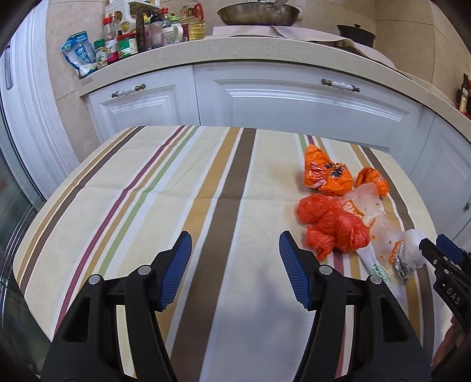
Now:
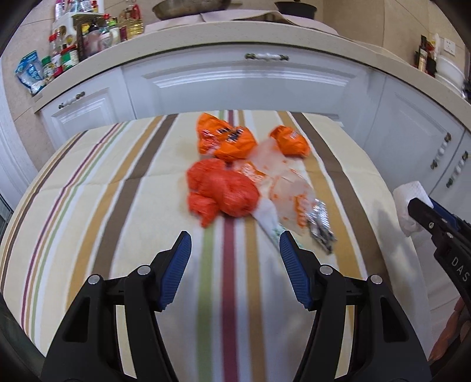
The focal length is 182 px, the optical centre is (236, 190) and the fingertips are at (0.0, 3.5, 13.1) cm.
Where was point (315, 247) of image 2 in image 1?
[395, 279]
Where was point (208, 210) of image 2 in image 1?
[329, 247]
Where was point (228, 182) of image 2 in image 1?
[353, 225]
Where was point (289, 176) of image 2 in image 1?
[385, 219]
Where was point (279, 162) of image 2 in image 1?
[374, 205]
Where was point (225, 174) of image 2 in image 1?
[348, 216]
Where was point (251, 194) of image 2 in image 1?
[367, 237]
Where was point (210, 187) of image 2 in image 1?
[334, 226]
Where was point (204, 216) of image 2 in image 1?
[325, 252]
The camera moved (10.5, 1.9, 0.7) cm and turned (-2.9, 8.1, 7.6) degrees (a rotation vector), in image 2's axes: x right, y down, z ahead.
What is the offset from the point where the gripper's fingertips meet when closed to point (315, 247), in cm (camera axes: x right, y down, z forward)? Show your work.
In image 1: (395, 279)
Lens distortion: too large to triangulate
Estimated depth ~ 15.8 cm
Right of the camera ~ 7.7 cm
Down from the camera ~ 5.6 cm
From the fingertips = (right, down, depth) - fingertips = (7.7, 5.6, 15.8) - (0.0, 3.5, 13.1) = (7.7, 2.1, 2.7) cm
If I closed now, would that point be between the fingertips? no
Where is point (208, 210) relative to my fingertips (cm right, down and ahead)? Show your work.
In image 1: (329, 247)
Lens distortion: too large to triangulate
Estimated depth ~ 17.1 cm
Right of the camera = (x - centre x) * depth / focal length = (208 - 236) * 17.1 / 182 = -2.6 cm
Down from the camera = (y - centre y) * depth / focal length = (210 - 190) * 17.1 / 182 = 1.9 cm
From the fingertips = (right, down, depth) - fingertips = (-2.6, 1.9, 17.1) - (0.0, 3.5, 13.1) = (-2.6, -1.6, 4.0) cm
If I closed now, would that point be between the fingertips? no
